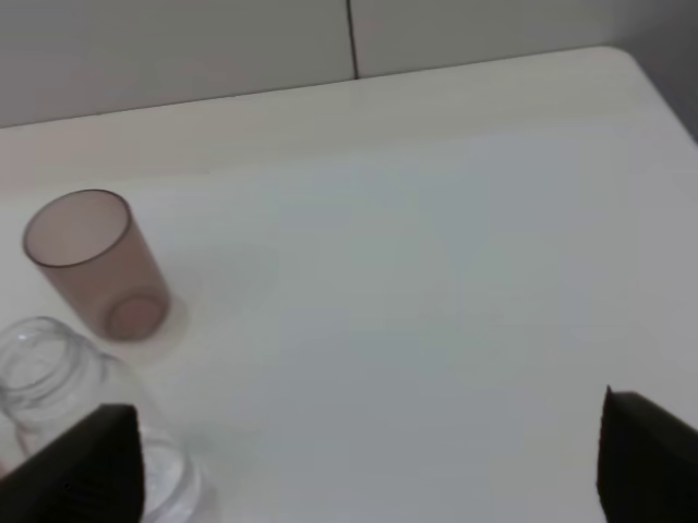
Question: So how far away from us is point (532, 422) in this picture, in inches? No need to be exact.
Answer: 16 inches

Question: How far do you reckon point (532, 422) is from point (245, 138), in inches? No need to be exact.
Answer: 14 inches

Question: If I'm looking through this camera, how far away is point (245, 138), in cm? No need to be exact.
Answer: 61 centimetres

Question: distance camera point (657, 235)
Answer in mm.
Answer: 478 millimetres

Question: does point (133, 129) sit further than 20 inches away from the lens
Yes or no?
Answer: yes

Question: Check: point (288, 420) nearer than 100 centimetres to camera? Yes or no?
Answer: yes

